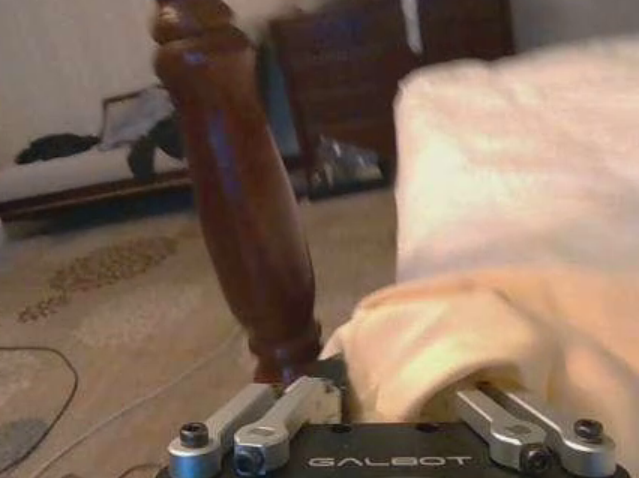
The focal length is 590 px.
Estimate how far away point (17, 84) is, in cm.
360.6
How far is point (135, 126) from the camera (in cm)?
335.2
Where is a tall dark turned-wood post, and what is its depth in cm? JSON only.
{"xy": [206, 56], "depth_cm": 50.6}
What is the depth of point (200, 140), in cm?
53.2
